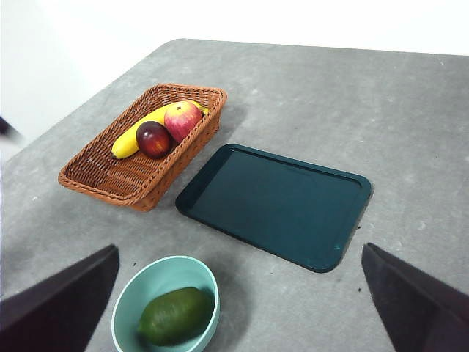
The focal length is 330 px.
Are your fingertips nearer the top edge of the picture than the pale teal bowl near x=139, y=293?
yes
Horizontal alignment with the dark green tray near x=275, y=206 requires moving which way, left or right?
right
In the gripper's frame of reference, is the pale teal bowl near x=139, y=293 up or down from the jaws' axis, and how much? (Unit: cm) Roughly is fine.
down 20
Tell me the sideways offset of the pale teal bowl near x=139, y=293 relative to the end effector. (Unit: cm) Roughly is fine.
left 12
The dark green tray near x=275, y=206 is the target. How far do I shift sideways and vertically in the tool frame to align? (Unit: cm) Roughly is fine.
right 5; down 15
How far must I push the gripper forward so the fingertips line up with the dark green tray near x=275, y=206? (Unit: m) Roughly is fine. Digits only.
0.33
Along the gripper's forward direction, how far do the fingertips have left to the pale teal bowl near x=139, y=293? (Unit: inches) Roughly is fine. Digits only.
8
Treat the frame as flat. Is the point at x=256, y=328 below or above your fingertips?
below
